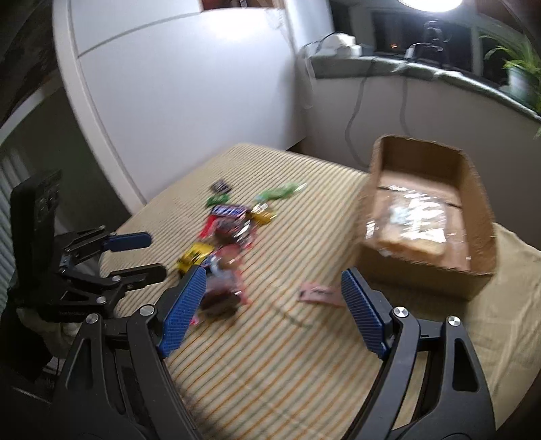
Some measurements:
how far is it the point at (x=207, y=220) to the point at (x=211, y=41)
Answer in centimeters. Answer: 44.2 centimeters
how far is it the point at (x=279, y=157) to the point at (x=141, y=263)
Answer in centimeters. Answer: 33.8 centimeters
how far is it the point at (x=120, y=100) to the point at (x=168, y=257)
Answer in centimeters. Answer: 33.8 centimeters
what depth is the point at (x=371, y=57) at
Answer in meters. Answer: 0.431 meters
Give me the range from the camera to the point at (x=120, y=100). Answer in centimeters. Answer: 29.4 centimeters
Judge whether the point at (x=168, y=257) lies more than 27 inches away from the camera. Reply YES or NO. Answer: NO
